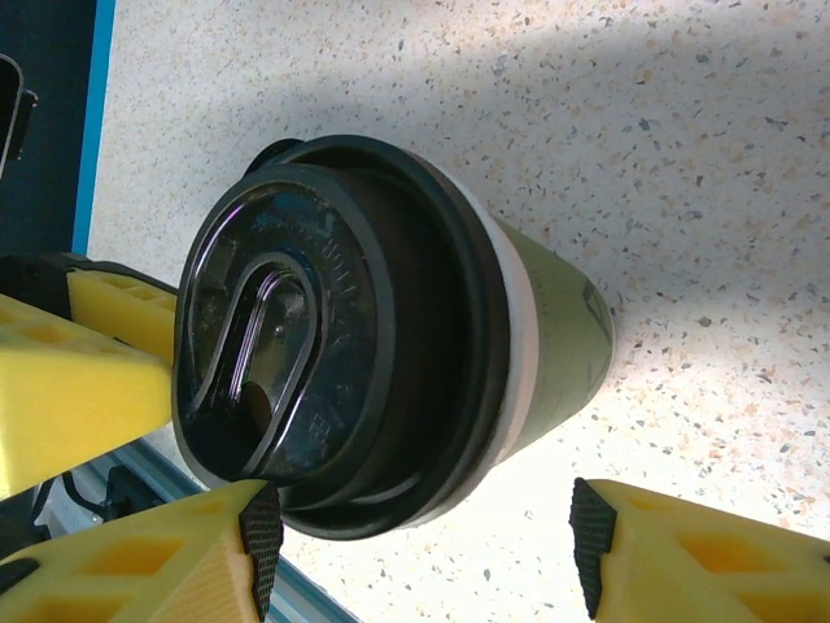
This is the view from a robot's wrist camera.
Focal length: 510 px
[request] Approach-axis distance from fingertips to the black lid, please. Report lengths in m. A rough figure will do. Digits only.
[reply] 0.01
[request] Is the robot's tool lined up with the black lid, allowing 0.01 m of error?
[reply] no
